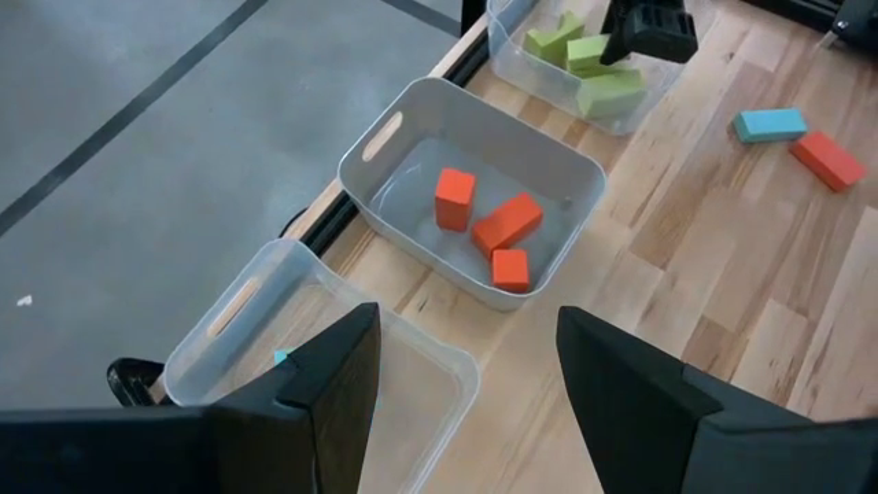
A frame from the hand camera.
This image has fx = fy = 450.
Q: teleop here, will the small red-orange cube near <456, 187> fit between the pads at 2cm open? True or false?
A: False.
